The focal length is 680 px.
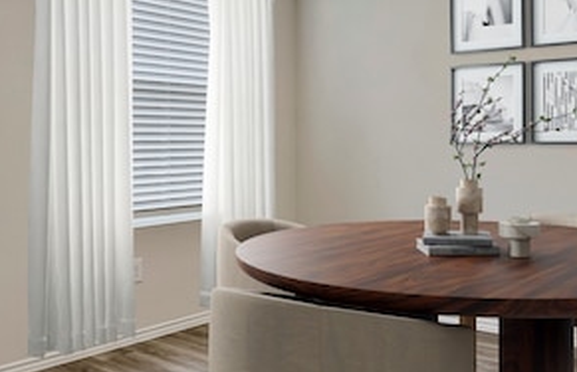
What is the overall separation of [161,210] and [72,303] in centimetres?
76

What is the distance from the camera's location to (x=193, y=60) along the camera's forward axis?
3.94 meters

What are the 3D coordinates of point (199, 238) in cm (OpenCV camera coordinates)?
(-52, 30, 402)

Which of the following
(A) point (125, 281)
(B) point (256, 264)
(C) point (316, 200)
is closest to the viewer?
(B) point (256, 264)

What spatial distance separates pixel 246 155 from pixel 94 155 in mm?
1054

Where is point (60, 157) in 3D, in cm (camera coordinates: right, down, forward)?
(-105, -14, 318)

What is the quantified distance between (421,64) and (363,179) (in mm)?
806

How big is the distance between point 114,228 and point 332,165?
1.57 m

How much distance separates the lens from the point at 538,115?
3566mm

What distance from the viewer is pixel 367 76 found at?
4222mm

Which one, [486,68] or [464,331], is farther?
[486,68]

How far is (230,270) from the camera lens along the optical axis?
2.66 metres

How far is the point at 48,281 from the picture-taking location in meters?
3.21

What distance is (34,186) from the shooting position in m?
3.16

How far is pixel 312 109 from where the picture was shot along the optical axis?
178 inches

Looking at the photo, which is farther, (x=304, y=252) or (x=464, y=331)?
(x=304, y=252)

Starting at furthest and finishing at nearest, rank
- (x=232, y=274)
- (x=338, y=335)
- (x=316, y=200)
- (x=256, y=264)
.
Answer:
(x=316, y=200) → (x=232, y=274) → (x=256, y=264) → (x=338, y=335)

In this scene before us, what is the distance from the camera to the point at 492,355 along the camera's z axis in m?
3.41

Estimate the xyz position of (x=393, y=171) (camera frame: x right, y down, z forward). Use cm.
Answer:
(64, -10, 414)

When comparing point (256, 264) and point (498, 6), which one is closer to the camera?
point (256, 264)

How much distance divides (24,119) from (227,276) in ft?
4.11

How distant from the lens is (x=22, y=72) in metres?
3.12

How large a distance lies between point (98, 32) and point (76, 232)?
0.96 meters
